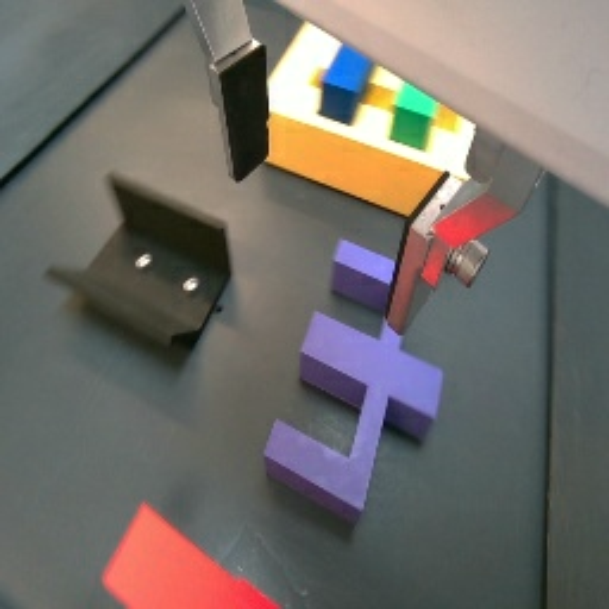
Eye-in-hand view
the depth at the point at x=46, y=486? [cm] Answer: 25.5 cm
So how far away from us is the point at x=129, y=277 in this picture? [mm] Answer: 330 mm
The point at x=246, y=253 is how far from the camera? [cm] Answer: 35.3 cm
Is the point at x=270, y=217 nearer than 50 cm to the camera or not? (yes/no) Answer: yes
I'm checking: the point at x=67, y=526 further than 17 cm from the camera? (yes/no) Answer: yes
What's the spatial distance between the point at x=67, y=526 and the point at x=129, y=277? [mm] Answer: 156 mm
